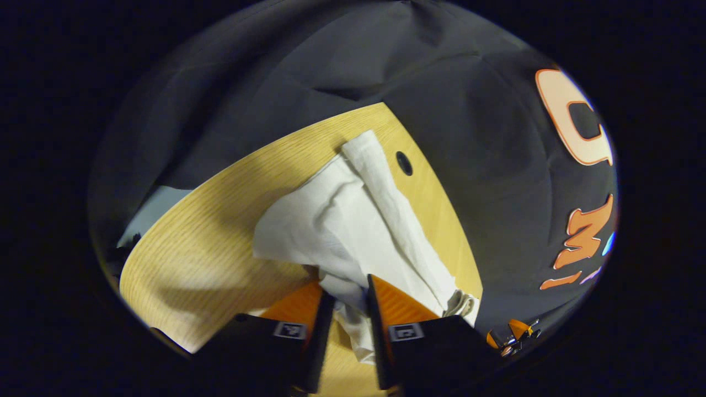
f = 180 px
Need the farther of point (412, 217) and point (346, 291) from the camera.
Point (412, 217)
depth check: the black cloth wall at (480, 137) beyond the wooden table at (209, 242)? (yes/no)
Yes
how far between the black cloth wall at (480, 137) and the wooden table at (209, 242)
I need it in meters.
About 0.489 m
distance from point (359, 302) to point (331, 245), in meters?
About 0.053 m
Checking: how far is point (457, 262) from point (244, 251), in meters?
About 0.498 m
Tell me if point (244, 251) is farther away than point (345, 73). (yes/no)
No
